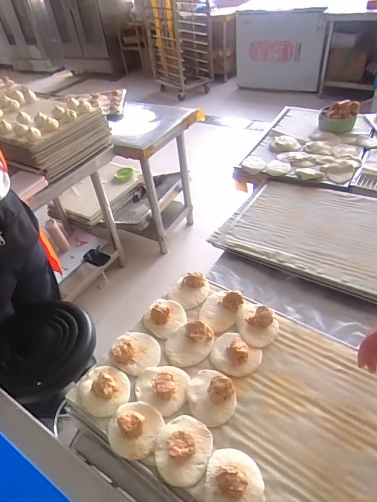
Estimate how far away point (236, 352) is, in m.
0.66
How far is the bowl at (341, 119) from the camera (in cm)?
137.1
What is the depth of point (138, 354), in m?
0.69
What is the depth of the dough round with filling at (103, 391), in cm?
65.4
